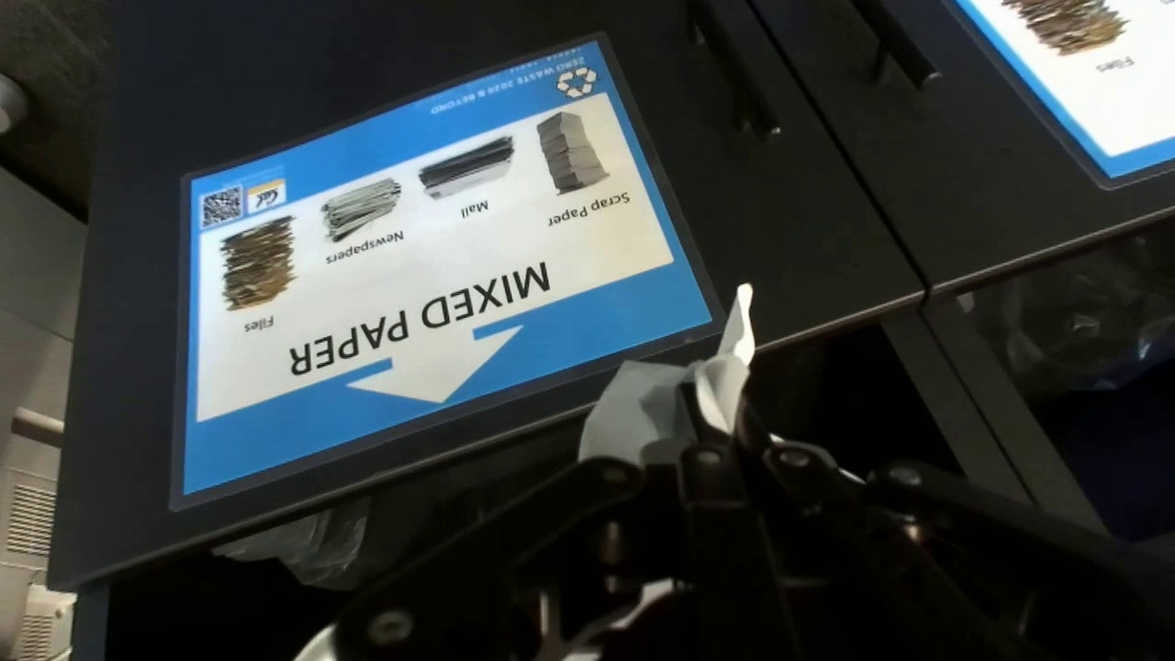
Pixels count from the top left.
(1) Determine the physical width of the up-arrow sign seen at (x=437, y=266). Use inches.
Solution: about 11.1 in
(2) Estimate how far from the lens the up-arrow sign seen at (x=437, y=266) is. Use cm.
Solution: about 37.4 cm
